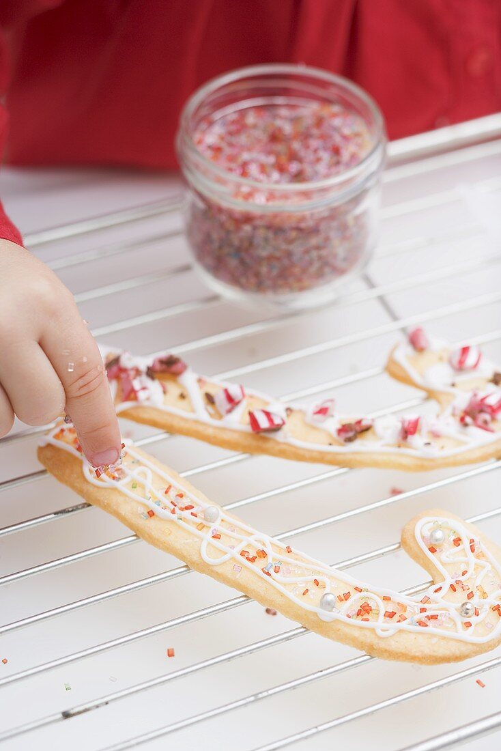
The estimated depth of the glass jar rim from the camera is 0.508m.
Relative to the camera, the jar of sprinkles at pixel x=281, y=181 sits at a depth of 0.482m.
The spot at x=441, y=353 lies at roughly 0.464m from the camera.
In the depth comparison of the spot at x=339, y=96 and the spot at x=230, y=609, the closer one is the spot at x=230, y=609.
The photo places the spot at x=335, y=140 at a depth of 0.489m.
